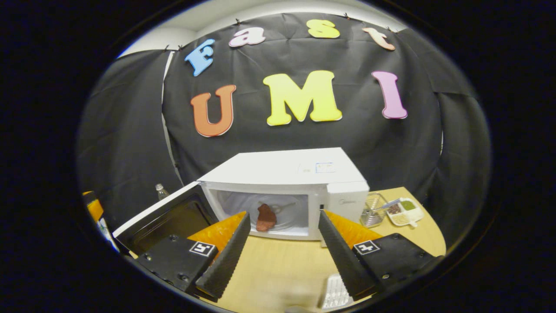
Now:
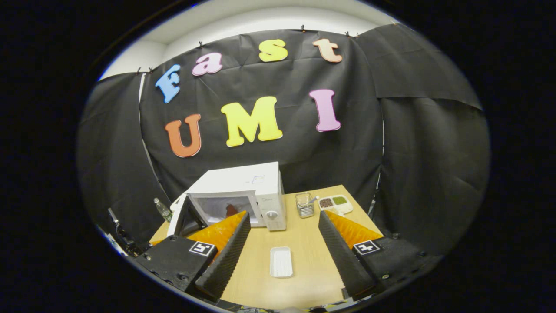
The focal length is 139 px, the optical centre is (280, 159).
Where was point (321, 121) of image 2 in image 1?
[387, 106]
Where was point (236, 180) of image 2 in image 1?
[286, 166]
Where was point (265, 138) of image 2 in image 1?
[319, 118]
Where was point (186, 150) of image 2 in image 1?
[213, 127]
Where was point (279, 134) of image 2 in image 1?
[338, 116]
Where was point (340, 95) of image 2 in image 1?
[403, 82]
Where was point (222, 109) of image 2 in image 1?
[265, 80]
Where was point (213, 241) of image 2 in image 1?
on the gripper
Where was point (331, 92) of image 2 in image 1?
[394, 76]
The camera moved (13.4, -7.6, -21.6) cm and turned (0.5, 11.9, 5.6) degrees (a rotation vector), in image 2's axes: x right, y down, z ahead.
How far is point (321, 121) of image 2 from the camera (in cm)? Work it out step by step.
In image 1: (387, 106)
Lens distortion: too large to triangulate
Depth ≈ 83.5 cm
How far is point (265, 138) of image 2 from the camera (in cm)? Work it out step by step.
In image 1: (319, 118)
Lens distortion: too large to triangulate
Depth ≈ 88.6 cm
